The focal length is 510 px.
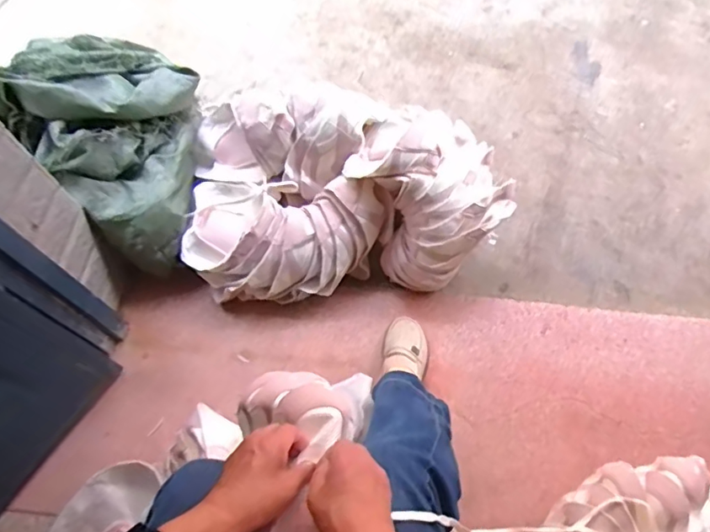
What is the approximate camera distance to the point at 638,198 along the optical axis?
4.012ft

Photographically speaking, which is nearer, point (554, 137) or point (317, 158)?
point (317, 158)

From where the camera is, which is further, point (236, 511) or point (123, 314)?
point (123, 314)

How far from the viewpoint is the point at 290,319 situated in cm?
108.6

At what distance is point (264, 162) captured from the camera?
3.536 ft

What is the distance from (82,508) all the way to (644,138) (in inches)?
57.77

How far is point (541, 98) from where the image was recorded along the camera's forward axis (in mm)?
1440

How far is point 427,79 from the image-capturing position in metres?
1.543

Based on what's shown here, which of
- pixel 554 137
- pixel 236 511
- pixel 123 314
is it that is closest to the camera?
pixel 236 511

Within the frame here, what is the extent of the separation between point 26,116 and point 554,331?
3.523 feet

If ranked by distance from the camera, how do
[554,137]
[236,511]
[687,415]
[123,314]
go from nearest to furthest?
[236,511] < [687,415] < [123,314] < [554,137]

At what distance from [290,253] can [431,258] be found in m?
0.271

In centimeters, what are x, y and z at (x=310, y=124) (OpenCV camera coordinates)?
(-8.0, -27.4, 103.9)

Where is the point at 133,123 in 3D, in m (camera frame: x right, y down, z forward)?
(-0.405, -0.265, 1.053)

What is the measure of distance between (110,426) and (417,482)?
706mm

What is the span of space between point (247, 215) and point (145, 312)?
289 mm

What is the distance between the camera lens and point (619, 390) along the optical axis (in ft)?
3.084

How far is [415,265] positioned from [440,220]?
0.107 meters

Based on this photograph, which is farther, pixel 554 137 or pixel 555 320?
pixel 554 137

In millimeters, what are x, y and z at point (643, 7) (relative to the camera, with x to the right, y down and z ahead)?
(1007, -902, 1707)

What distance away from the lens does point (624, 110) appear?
1.403 metres

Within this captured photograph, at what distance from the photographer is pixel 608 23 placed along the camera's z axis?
1648mm

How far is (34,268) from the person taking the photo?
0.939 meters
